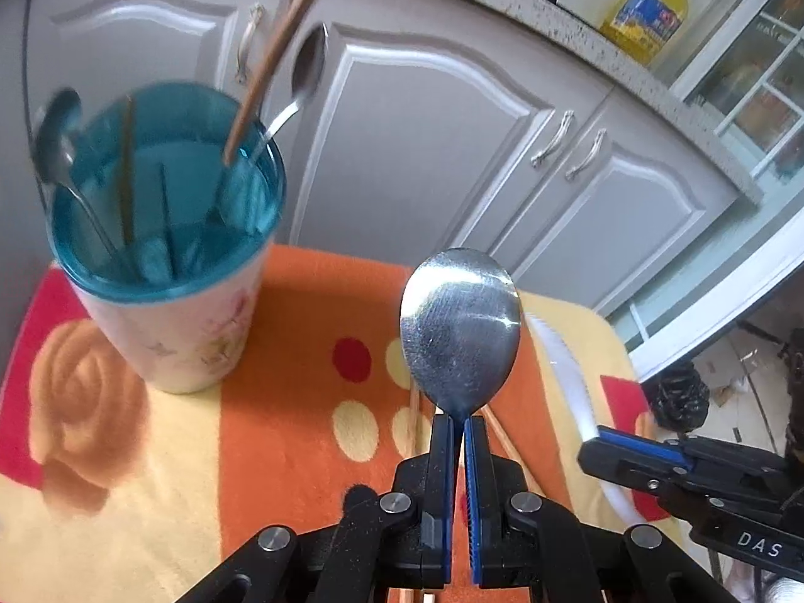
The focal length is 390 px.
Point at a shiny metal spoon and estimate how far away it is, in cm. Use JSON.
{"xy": [458, 303], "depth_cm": 11.6}
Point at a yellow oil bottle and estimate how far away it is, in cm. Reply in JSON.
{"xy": [626, 25], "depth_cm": 65.8}
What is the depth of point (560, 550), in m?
0.065
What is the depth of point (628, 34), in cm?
67.2
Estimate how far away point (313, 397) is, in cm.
23.9
